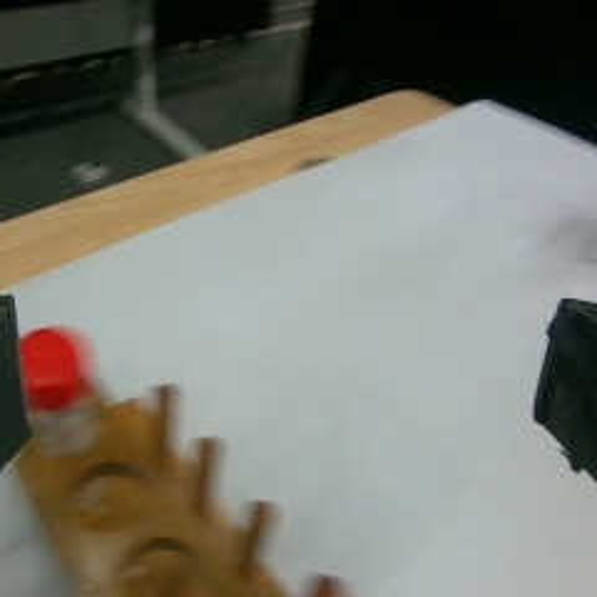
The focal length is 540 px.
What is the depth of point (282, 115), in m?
1.910
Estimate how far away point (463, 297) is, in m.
0.367
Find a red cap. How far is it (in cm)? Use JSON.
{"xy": [55, 359], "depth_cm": 14.0}
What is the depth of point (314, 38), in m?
1.427
